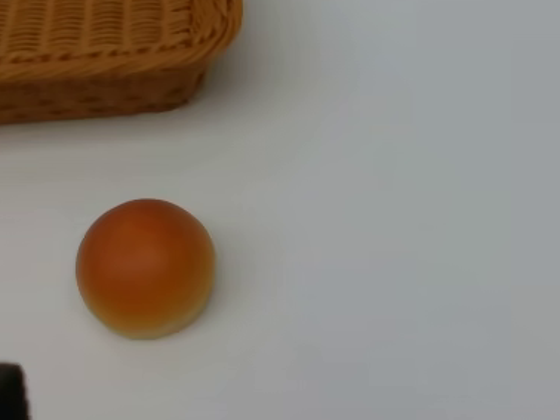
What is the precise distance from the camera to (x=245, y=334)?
44.0 centimetres

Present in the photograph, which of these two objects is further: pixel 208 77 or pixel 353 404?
pixel 208 77

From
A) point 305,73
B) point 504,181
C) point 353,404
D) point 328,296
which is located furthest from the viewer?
point 305,73

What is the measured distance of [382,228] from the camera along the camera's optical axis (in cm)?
47.9

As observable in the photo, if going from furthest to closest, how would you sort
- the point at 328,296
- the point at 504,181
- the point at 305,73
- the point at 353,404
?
the point at 305,73, the point at 504,181, the point at 328,296, the point at 353,404

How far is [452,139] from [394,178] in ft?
0.154

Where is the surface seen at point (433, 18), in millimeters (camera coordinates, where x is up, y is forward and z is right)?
(130, 597, 104)

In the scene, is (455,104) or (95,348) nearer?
(95,348)

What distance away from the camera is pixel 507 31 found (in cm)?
58.4

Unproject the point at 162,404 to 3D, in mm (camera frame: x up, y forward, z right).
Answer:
(-89, 419, -54)

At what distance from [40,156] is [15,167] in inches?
0.61

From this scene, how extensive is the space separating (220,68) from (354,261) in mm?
177

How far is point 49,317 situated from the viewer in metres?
0.454

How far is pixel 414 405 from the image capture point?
0.410 meters

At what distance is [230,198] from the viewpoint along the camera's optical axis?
0.499m

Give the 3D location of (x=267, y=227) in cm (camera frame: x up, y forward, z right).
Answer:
(-0.9, 48.4, -0.7)

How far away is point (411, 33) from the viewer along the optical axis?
1.927 ft

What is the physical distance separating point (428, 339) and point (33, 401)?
0.615 feet

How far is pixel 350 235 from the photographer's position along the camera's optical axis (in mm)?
477

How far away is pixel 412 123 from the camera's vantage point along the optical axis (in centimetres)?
53.1

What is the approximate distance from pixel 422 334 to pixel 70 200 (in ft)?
0.689

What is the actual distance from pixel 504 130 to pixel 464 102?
0.033 m

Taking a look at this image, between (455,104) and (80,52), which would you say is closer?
(80,52)
